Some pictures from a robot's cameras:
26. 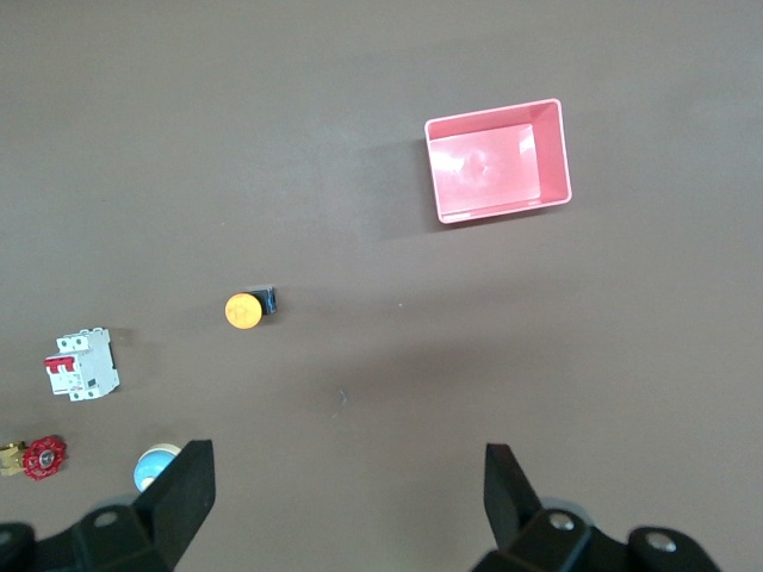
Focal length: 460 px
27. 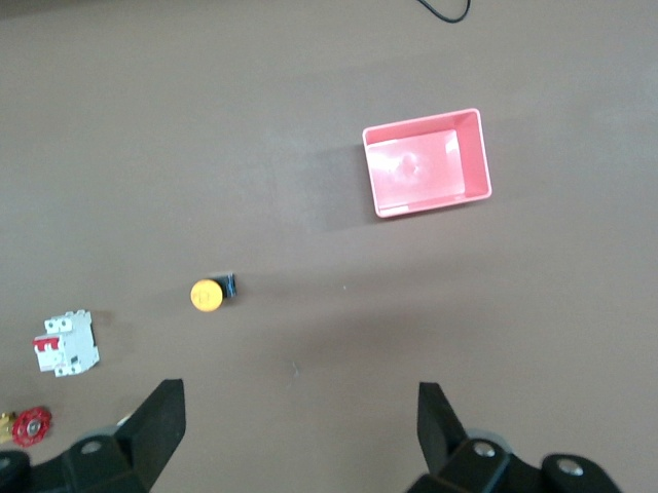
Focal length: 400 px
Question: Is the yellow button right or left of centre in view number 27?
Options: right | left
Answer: left

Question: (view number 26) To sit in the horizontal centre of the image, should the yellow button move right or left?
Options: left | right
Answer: right

